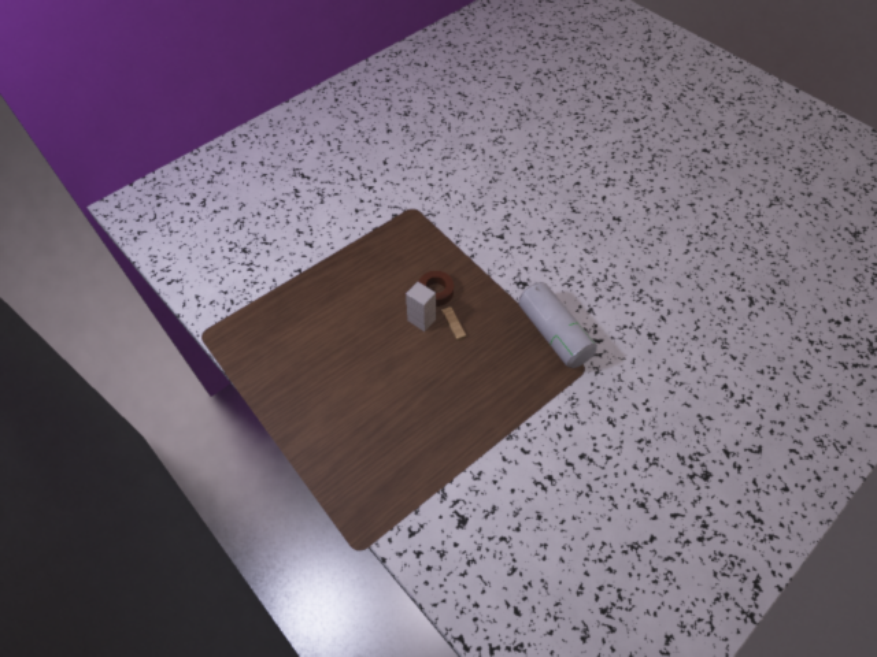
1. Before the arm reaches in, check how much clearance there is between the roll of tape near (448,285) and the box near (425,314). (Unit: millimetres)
14
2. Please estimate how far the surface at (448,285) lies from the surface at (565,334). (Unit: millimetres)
202
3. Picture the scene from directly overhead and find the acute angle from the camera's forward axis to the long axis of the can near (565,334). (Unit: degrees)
30
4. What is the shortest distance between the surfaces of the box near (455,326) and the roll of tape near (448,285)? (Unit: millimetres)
12
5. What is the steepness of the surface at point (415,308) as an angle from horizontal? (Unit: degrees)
89
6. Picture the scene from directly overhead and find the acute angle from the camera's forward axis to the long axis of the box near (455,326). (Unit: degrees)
24
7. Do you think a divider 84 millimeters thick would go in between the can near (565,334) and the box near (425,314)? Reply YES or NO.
YES
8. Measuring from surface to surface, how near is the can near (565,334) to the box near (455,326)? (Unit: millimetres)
95
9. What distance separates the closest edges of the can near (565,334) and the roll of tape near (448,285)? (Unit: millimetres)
104
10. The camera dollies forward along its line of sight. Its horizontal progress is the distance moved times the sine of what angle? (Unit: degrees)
32
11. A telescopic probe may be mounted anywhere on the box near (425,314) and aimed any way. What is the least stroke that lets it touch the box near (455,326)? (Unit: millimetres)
15
